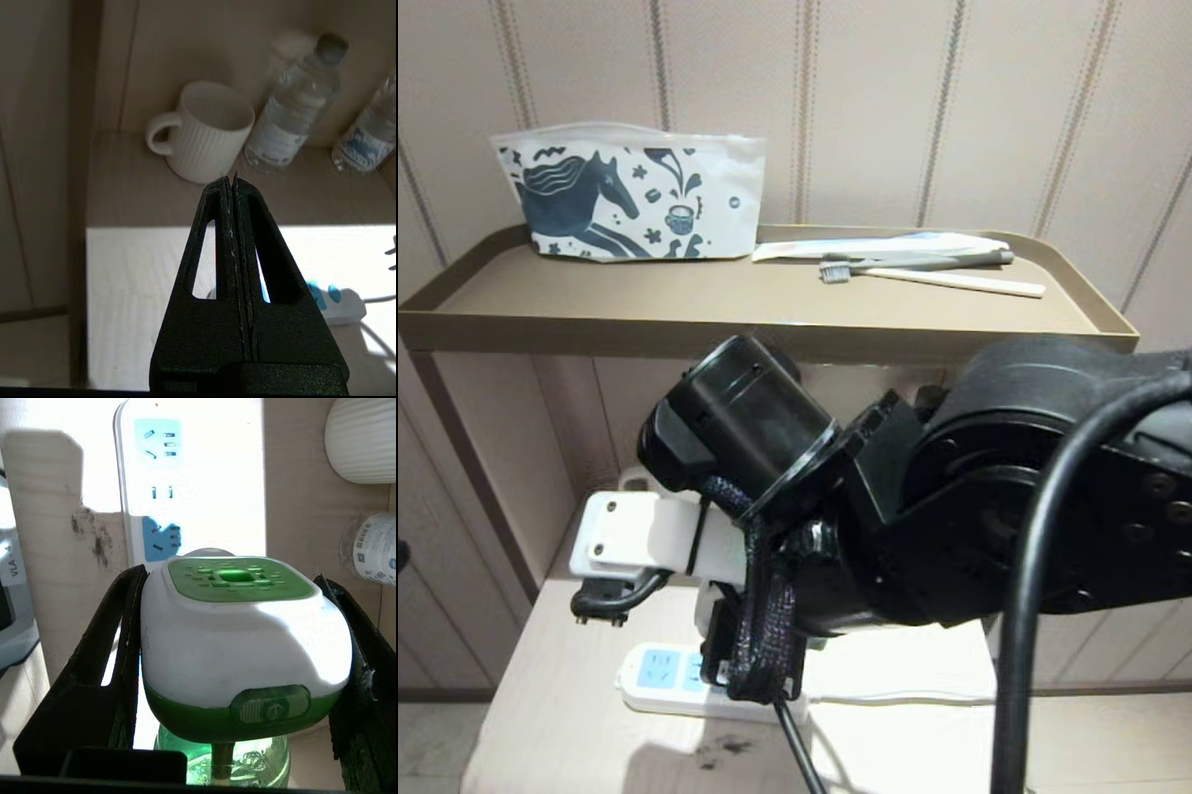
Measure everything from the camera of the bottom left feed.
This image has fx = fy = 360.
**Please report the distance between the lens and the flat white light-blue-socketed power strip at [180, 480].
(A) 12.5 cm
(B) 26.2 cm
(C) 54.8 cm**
B

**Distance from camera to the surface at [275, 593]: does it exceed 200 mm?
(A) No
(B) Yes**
A

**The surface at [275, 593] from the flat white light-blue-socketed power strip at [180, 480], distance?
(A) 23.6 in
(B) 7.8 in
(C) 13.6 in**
B

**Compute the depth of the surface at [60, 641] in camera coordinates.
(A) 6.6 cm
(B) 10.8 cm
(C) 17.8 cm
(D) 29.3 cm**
D

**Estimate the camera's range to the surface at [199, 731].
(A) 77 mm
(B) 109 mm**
A

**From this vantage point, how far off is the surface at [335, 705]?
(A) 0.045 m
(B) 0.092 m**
B

